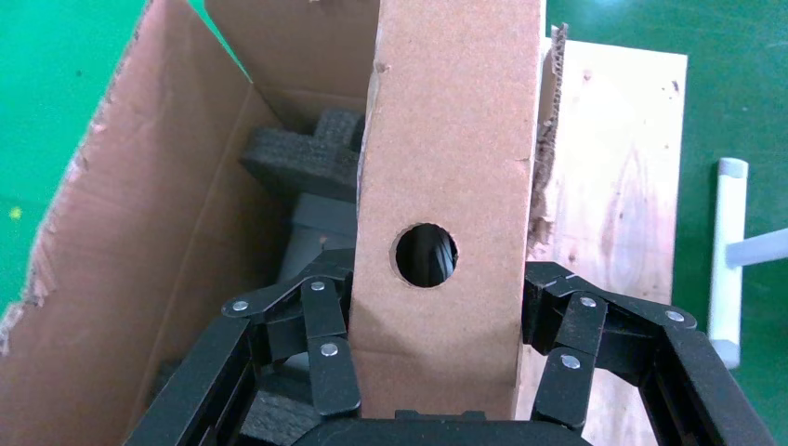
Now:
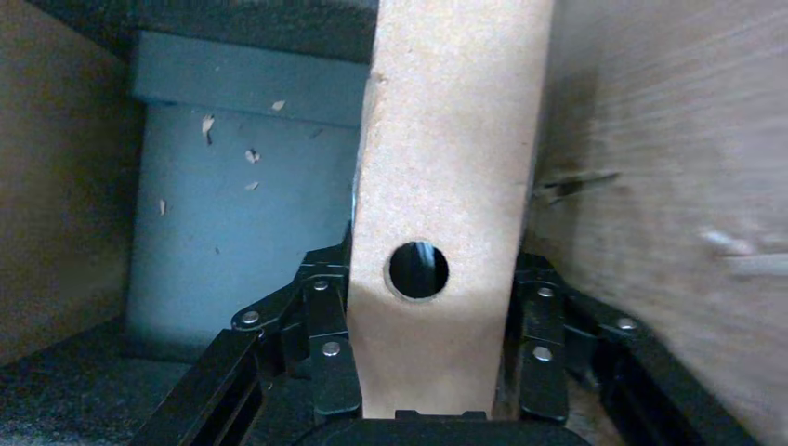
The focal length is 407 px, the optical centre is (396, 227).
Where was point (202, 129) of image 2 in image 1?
[320, 241]
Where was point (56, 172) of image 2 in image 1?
[244, 257]
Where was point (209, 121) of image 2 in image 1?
[324, 238]
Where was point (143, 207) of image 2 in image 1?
[281, 281]
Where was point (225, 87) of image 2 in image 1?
[338, 222]
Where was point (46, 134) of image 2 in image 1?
[246, 238]
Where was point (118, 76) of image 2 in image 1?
[279, 210]
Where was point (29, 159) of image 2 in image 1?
[237, 249]
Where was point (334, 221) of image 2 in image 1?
hidden
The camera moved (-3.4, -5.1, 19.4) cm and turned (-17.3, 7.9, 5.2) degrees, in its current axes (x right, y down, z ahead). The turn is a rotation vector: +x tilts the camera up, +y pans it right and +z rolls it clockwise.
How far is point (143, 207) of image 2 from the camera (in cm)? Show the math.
Same point in image 1: (281, 281)
Lens distortion: small
Corrected for the turn = (281, 281) rotated by (17.3, -7.9, -5.2) degrees = (217, 170)
Parallax in x = 217 − 143 = 74 px
Pixels from centre = 217 − 396 = -179 px
Depth = (focal length × move right − pixels from centre × move ahead) ÷ parallax = (407 × (-3.4) − (-179) × 19.4) ÷ 74 = (-1383.8 − (-3472.6)) ÷ 74 = 2088.8 ÷ 74 = 28.2 cm
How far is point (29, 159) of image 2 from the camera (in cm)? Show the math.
Same point in image 1: (237, 249)
Lens distortion: small
Corrected for the turn = (237, 249) rotated by (17.3, -7.9, -5.2) degrees = (160, 140)
Parallax in x = 160 − 29 = 131 px
Pixels from centre = 160 − 396 = -236 px
Depth = (focal length × move right − pixels from centre × move ahead) ÷ parallax = (407 × (-3.4) − (-236) × 19.4) ÷ 131 = (-1383.8 − (-4578.4)) ÷ 131 = 3194.6 ÷ 131 = 24.4 cm
